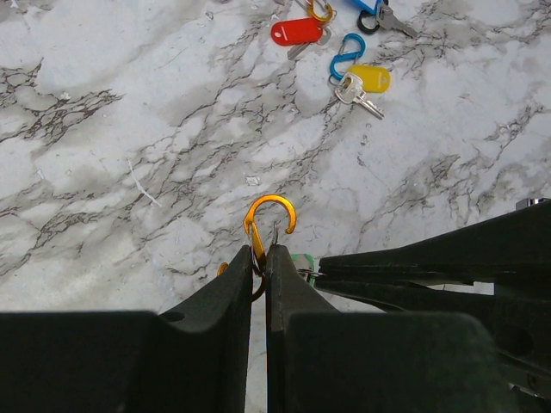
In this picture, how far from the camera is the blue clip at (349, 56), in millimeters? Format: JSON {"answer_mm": 305}
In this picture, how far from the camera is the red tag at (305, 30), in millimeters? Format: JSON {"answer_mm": 298}
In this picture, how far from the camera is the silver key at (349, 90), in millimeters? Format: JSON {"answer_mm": 300}
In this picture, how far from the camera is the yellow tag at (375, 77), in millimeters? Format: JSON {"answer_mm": 308}
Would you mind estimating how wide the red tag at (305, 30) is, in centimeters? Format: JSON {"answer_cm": 2.2}
